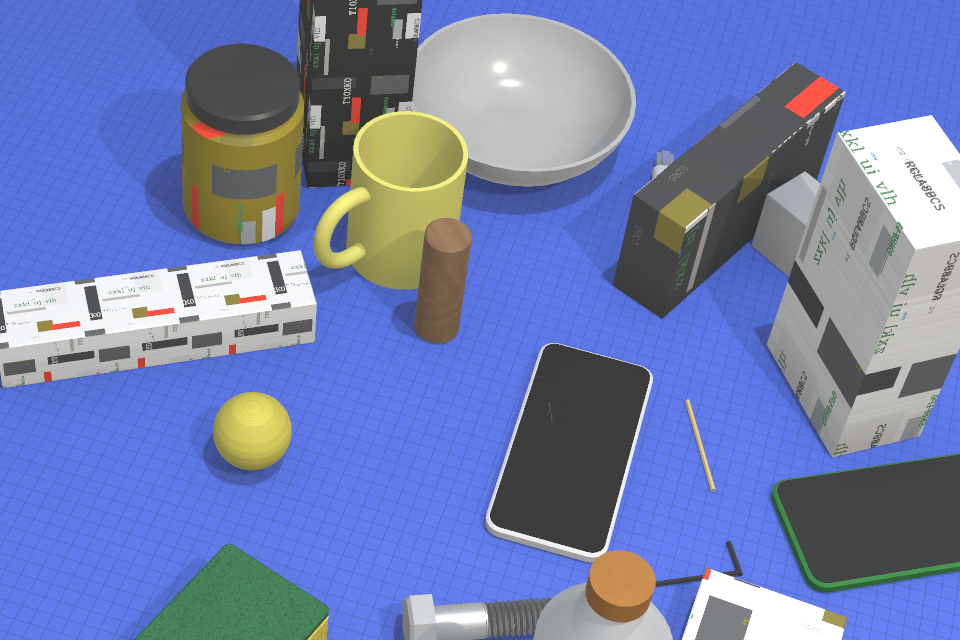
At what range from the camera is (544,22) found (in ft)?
4.280

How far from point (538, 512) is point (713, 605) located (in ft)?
0.381

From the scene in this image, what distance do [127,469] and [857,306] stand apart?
42.2cm

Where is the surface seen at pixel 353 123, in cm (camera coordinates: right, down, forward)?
(-8.0, -12.4, 120.3)

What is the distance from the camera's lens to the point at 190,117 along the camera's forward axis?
3.734 ft

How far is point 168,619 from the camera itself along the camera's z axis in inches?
38.51

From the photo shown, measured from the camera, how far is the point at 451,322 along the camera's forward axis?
3.778 ft

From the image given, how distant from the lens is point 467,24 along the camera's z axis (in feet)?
4.252

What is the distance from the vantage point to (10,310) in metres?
1.100

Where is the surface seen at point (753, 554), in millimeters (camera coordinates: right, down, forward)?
(156, 134, 1085)

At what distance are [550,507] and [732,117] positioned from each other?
28.9 cm

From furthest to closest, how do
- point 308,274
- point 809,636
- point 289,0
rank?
point 289,0 → point 308,274 → point 809,636

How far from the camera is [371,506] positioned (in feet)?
3.543

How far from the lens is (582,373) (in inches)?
45.26

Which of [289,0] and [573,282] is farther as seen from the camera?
[289,0]

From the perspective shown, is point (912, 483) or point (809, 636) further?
point (912, 483)

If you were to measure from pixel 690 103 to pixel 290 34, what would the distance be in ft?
0.934
